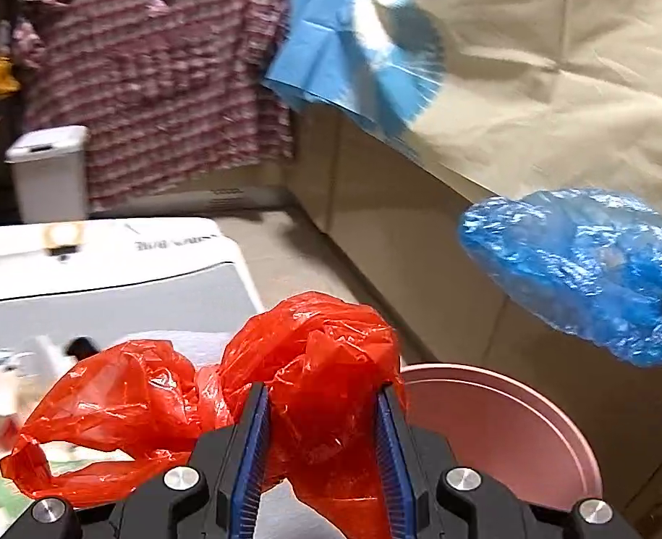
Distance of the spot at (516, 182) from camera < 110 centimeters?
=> yes
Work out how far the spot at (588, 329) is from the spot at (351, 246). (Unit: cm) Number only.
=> 81.6
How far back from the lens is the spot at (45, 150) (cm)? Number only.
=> 85.0
